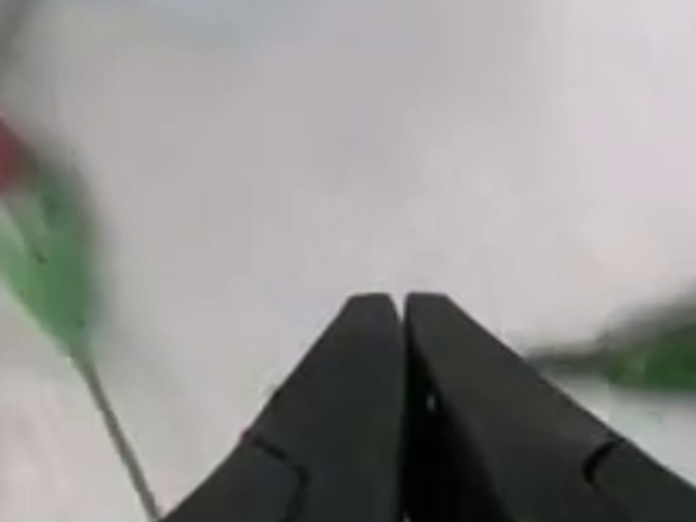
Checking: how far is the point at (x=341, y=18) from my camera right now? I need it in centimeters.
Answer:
Approximately 35.5 centimeters.
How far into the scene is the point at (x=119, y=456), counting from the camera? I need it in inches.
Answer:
15.5 inches.
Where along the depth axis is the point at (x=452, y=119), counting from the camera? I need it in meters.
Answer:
Somewhere near 0.321 meters.
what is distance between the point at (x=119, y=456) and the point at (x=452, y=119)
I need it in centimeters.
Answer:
Just about 17.5 centimeters.
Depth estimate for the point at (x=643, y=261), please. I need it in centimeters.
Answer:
About 27.9 centimeters from the camera.
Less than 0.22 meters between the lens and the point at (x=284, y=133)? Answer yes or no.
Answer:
no
